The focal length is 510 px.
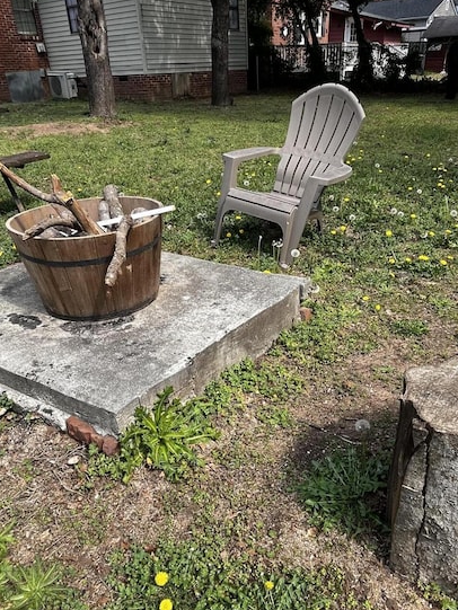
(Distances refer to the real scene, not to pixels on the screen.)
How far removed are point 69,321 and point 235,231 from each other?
2.04 metres

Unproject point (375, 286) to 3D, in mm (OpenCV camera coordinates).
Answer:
(970, -110, 3437)

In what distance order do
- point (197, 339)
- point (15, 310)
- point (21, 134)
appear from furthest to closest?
point (21, 134)
point (15, 310)
point (197, 339)

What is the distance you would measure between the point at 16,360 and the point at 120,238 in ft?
2.39

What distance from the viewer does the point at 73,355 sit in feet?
7.61

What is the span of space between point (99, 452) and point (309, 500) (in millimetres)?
846

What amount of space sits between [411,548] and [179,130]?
907cm

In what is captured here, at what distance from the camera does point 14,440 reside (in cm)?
215

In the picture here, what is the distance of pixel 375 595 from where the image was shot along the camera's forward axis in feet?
4.73

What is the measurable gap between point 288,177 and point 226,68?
31.9ft

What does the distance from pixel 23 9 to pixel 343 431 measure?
59.6 ft

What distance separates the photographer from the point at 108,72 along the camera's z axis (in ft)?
34.0

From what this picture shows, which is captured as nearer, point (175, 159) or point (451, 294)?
point (451, 294)

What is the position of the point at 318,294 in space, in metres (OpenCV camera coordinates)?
(0.58, -0.06, 3.34)

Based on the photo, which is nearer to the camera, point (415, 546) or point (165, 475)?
point (415, 546)

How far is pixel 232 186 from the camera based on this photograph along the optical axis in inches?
153

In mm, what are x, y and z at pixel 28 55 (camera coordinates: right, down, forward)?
(-5989, -7377, 16306)

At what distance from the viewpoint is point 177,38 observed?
1563cm

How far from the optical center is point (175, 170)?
6484 mm

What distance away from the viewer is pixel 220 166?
6573 mm

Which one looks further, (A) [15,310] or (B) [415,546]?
(A) [15,310]

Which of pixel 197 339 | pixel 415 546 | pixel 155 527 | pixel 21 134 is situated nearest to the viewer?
pixel 415 546

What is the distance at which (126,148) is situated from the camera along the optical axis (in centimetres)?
805
